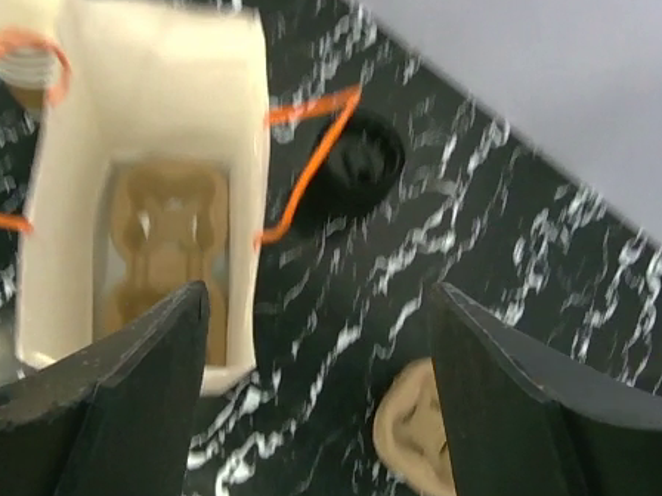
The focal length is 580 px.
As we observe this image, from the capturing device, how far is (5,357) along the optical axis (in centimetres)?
50.1

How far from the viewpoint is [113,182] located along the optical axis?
0.53 m

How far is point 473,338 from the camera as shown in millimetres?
106

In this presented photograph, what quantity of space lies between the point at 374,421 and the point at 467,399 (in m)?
0.48

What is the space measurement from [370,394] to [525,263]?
0.24 meters

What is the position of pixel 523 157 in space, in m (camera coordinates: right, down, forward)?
(0.240, -0.113, 0.717)

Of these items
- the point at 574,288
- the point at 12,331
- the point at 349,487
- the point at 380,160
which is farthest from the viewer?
the point at 574,288

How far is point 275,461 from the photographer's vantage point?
0.54 m

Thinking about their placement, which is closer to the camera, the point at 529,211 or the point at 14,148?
the point at 14,148

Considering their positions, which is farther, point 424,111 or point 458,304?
point 424,111

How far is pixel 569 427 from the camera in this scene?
0.218ft

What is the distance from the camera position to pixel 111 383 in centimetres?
8.3

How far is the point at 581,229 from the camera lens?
0.71 metres

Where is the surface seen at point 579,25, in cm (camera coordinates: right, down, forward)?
(24.6, -22.0, 56.0)

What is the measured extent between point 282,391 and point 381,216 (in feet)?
0.71

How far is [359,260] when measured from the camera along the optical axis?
0.62m

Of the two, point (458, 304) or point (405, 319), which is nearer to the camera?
point (458, 304)

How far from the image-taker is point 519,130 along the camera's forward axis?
714 millimetres

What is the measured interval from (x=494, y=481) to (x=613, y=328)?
65.8cm

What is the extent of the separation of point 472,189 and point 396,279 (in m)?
0.15

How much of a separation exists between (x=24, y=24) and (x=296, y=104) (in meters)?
0.28

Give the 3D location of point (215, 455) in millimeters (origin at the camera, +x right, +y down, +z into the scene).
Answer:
(-104, 185, 524)

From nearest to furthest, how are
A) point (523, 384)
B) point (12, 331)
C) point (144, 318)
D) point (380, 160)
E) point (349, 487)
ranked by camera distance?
point (523, 384) < point (144, 318) < point (12, 331) < point (349, 487) < point (380, 160)
